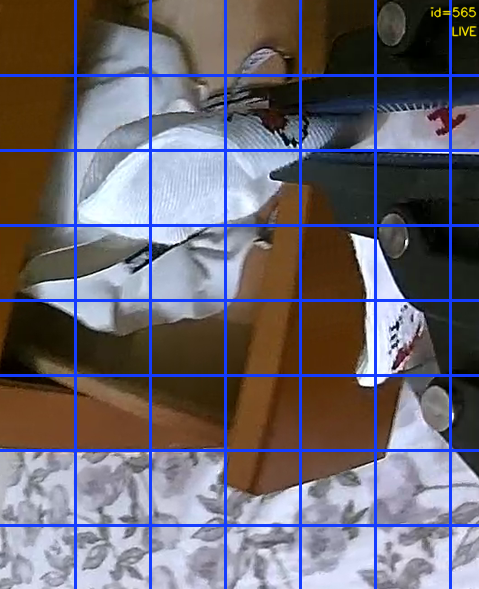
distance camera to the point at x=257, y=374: 8.8 inches
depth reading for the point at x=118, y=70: 15.8 inches
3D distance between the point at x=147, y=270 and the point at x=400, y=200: 12.1 inches
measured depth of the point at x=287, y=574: 18.6 inches
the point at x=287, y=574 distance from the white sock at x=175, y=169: 18.7 inches
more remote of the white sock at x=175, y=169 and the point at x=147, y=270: the point at x=147, y=270
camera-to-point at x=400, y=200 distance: 3.3 inches
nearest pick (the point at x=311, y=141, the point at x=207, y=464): the point at x=311, y=141
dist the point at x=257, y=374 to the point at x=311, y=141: 5.3 inches
